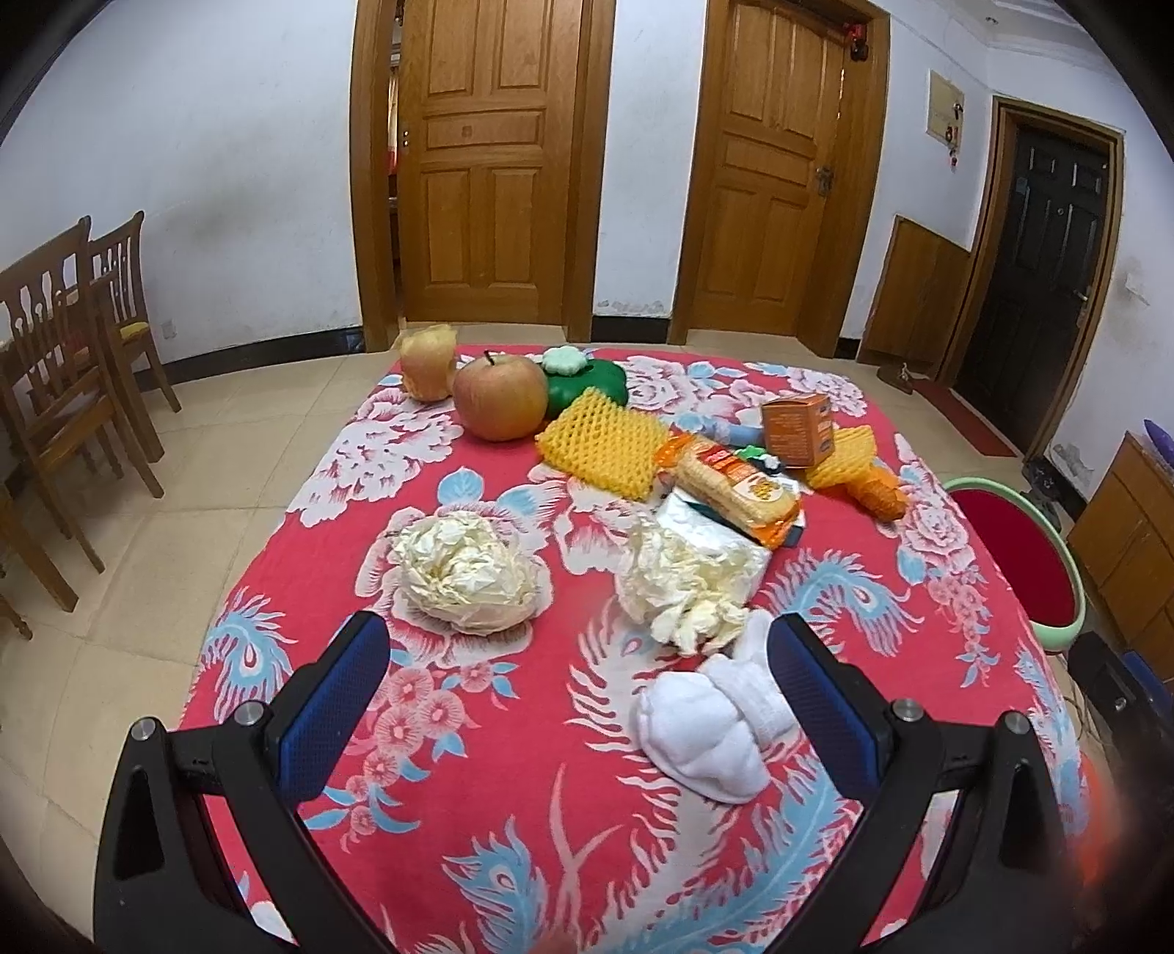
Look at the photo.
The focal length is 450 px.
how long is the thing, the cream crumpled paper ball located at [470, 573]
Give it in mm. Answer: 76mm
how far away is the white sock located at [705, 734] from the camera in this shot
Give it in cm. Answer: 15.1cm
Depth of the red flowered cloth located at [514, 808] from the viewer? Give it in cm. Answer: 14.6cm
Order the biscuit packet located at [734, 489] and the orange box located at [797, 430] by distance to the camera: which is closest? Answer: the biscuit packet
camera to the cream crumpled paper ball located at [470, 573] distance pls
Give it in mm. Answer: 192mm
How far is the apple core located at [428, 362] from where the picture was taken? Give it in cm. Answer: 34.8cm
